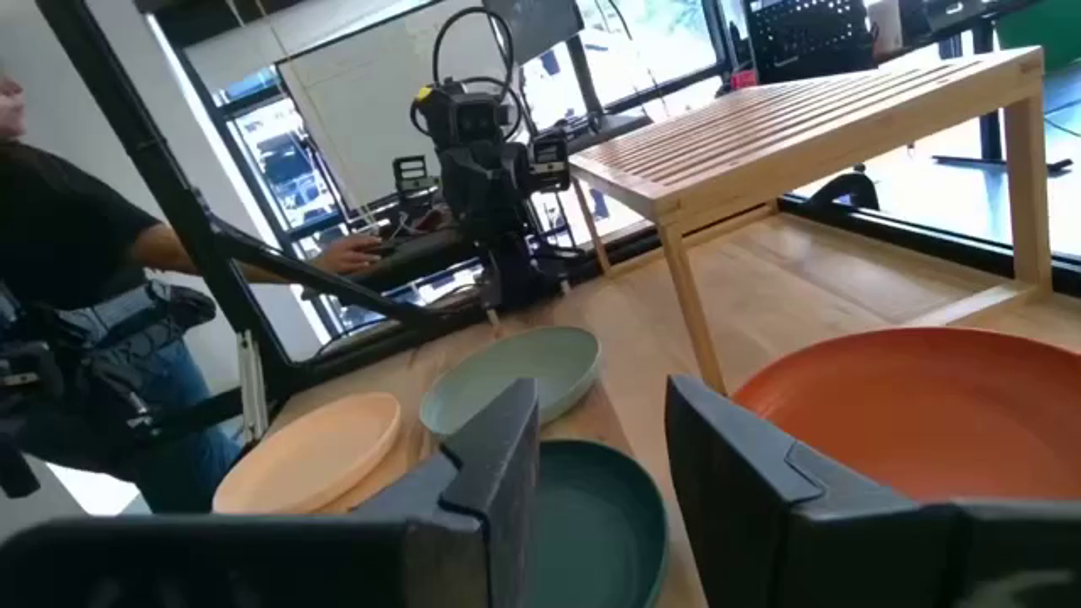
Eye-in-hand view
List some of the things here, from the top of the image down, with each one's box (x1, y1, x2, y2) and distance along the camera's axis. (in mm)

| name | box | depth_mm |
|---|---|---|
| wooden slatted rack | [571, 49, 1051, 392] | 357 |
| light green plate | [421, 326, 600, 436] | 563 |
| orange plate | [733, 328, 1081, 500] | 313 |
| orange plate | [213, 394, 400, 513] | 557 |
| dark green plate | [527, 441, 667, 608] | 316 |

